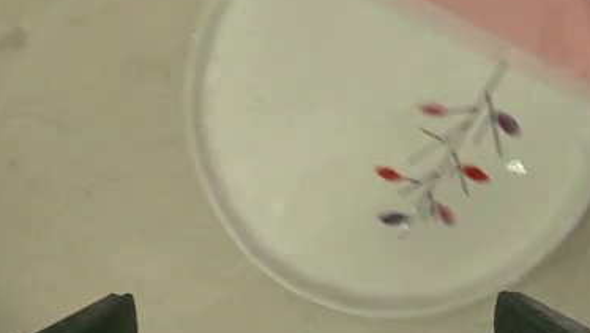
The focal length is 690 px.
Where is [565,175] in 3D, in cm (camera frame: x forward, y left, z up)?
(28.8, -11.6, -0.4)

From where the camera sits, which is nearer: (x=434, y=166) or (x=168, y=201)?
(x=434, y=166)

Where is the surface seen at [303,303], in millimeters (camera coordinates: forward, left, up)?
(345, -5, -68)

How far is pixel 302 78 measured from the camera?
343mm

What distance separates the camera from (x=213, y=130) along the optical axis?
36.4 cm

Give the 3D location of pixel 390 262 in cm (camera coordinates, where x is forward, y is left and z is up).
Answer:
(32.2, -4.5, -4.5)

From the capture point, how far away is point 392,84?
324 mm

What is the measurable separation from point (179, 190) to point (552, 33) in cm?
20.7

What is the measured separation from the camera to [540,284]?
0.298 m

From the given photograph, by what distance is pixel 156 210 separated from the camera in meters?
0.382

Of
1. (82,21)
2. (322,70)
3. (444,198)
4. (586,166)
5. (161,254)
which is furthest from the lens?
(82,21)

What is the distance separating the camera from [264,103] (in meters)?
0.352

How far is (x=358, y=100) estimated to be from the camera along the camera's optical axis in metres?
0.330

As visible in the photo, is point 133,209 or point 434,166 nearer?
point 434,166

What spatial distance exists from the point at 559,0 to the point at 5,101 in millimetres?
331

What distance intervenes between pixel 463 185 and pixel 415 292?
5.4 cm

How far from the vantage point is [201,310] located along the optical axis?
1.205 ft

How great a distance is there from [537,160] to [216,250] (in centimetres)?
16.9

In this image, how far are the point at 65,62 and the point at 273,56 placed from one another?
143 millimetres

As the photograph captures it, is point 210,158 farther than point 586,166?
Yes

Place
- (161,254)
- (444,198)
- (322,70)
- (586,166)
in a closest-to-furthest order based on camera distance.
1. (586,166)
2. (444,198)
3. (322,70)
4. (161,254)

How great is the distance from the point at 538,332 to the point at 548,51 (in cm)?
20.8

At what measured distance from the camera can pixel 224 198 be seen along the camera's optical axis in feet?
1.171
